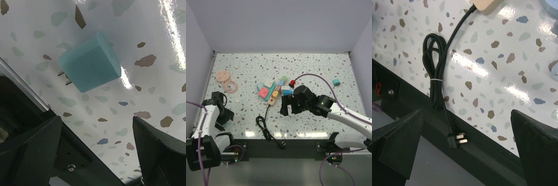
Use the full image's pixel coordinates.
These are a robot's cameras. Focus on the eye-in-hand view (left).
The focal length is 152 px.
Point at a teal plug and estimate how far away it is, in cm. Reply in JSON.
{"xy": [90, 62], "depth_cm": 12.6}
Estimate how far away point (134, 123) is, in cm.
14.0
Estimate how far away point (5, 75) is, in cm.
17.3
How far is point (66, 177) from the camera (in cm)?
30.8
